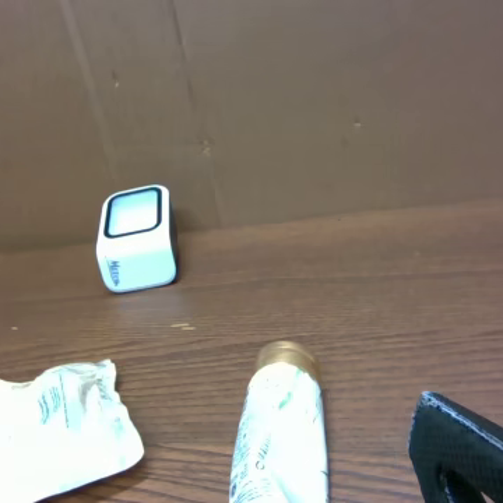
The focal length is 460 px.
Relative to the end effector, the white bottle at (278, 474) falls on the right.
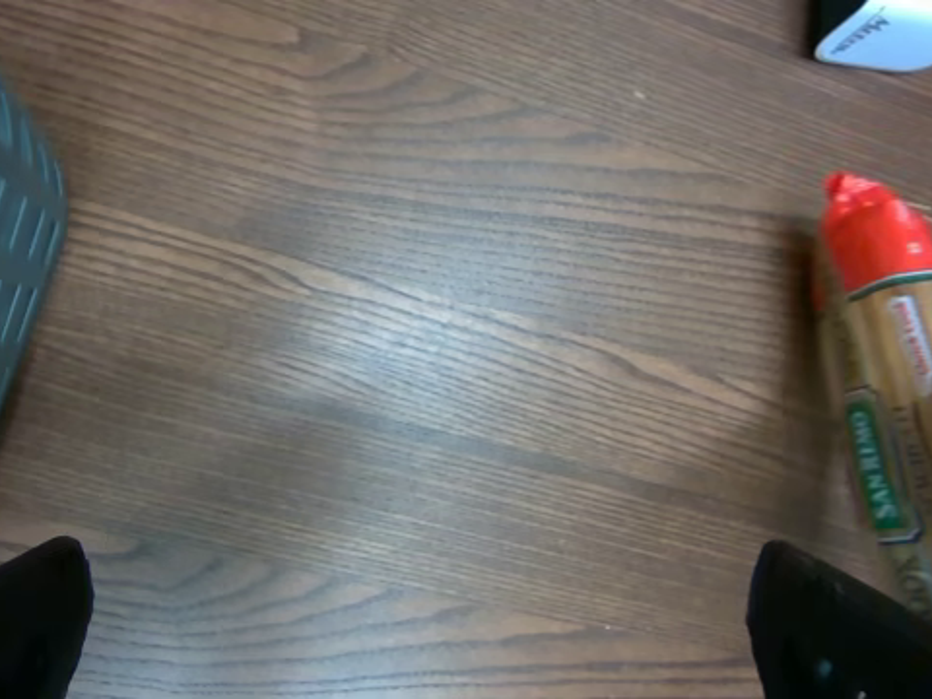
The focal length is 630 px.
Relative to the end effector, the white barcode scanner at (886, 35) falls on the right.
